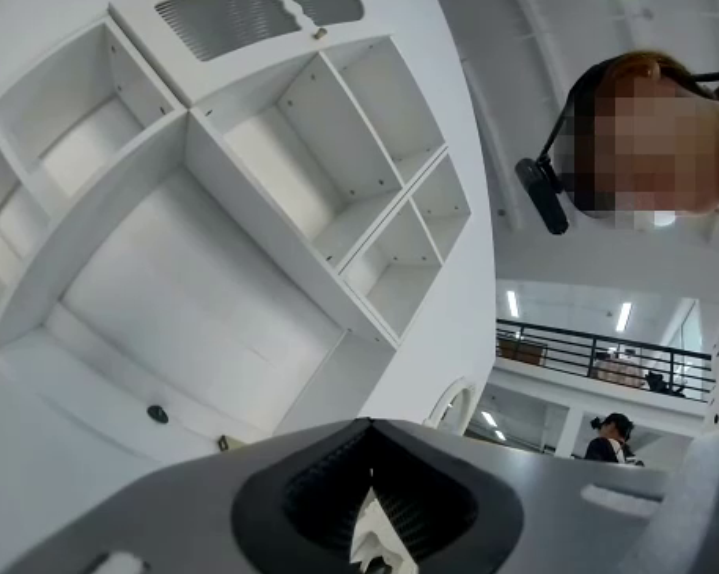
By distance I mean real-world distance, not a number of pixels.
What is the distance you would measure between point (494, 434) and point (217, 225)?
727.4 centimetres

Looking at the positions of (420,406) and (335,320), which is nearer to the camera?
(335,320)

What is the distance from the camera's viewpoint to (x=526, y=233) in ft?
13.57

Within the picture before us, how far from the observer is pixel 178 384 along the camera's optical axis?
1.596 feet

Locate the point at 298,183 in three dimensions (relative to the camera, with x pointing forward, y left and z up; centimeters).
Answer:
(66.2, 18.0, 30.5)

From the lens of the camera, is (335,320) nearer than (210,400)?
No

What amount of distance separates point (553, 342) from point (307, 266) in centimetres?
454.5

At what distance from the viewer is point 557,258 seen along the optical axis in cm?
376.5

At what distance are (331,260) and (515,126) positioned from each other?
4.68 m

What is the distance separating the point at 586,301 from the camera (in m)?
3.44

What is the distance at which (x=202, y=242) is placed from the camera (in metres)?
0.53

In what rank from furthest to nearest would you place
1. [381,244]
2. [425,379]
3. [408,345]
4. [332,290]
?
[425,379] > [408,345] > [381,244] > [332,290]

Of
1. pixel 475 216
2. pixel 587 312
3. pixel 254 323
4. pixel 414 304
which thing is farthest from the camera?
pixel 587 312

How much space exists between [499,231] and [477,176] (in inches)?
151.23

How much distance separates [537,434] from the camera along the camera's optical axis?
4080 mm

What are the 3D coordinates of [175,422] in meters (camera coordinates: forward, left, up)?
(0.453, 0.462, -0.326)

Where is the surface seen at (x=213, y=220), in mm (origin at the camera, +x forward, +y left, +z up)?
(537, 365, 168)

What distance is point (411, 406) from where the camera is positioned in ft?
3.67

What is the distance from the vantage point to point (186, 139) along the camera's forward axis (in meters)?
0.36

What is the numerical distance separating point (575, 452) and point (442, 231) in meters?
3.77

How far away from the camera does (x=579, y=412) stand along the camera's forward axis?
2.25 metres

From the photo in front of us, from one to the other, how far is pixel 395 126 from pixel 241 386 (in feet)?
3.21

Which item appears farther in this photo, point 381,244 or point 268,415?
point 381,244
